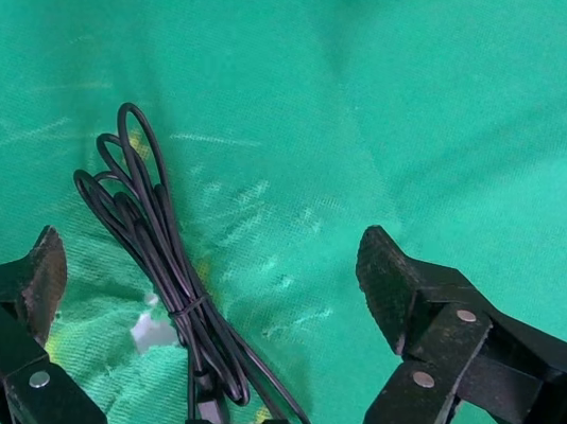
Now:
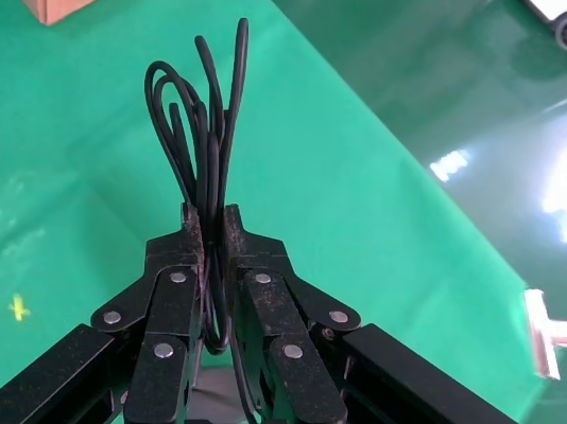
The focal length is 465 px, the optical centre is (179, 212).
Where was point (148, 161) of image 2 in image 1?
[511, 236]
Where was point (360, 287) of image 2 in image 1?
out of view
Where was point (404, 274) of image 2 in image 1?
out of view
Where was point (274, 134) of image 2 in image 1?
out of view
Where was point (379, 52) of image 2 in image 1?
out of view
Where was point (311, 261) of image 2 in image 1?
out of view
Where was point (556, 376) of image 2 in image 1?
out of view
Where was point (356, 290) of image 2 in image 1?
out of view
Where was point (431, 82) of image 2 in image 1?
out of view
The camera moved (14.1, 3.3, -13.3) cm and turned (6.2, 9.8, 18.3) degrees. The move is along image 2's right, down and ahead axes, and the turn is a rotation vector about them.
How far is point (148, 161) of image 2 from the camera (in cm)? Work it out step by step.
Match in image 1: (511, 236)
Lens distortion: small
With the camera's turn undone = (511, 236) rotated by (-6.2, -9.8, -18.3) degrees = (403, 197)
Disparity in x = 403 - 148 = 255 px
Pixels from centre = 403 - 179 = 224 px
Depth = (focal length * move right - pixels from centre * move ahead) / disparity = (465 * 14.1 - 224 * (-13.3)) / 255 = (6556.5 - (-2979.2)) / 255 = 9535.7 / 255 = 37.4 cm
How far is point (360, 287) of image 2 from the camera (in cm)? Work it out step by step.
Match in image 1: out of view, so can't triangulate
Depth by eye ~ 39.8 cm
